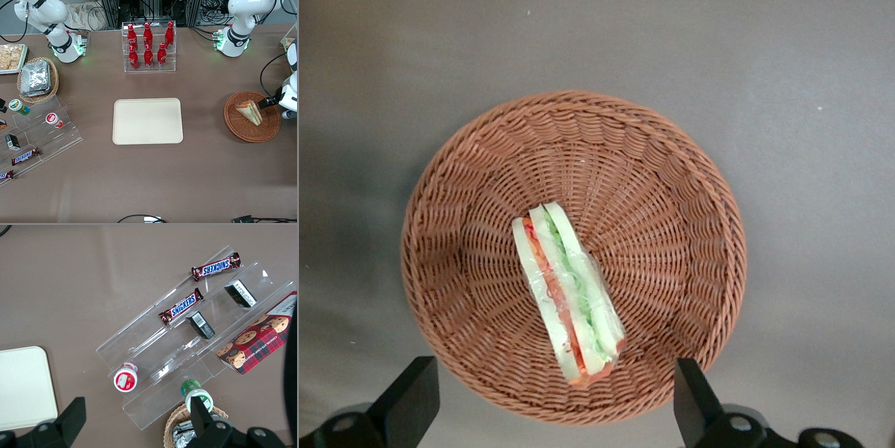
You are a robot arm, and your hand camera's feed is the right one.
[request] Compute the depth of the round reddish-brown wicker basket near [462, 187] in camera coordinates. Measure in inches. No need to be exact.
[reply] It's roughly 14 inches from the lens.
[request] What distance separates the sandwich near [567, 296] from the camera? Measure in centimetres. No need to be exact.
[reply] The sandwich near [567, 296] sits about 30 centimetres away.
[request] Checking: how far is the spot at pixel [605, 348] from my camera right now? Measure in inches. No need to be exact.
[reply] 11 inches from the camera.
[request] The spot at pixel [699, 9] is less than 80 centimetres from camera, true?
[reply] yes
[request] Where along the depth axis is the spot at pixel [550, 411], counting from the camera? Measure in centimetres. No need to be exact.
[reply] 36 centimetres.
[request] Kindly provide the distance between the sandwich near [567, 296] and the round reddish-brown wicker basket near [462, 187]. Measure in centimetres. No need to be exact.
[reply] About 14 centimetres apart.
